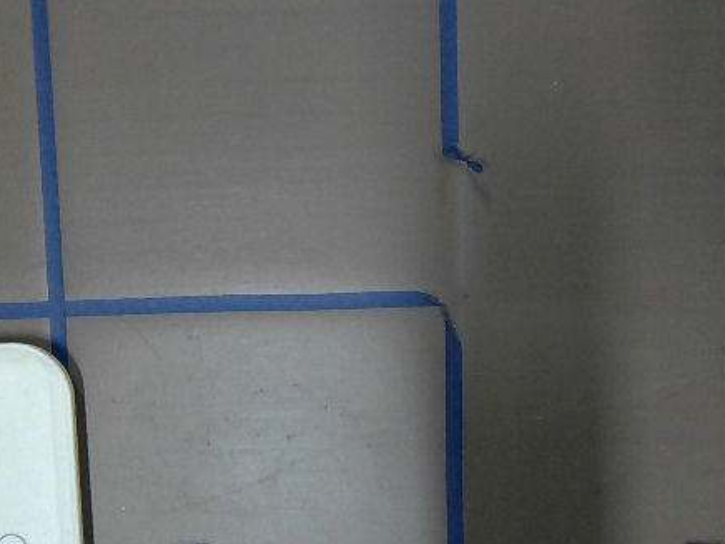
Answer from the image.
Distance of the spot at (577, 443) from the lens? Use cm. It's about 46.4 cm away.
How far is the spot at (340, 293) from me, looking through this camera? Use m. The depth is 0.467 m.
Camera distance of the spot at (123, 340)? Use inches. The spot at (123, 340) sits about 18.8 in away.
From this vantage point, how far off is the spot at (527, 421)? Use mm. The camera is 465 mm from the spot at (527, 421).
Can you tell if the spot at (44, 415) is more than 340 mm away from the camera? yes
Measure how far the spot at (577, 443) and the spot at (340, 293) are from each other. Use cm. 17.1 cm or so.
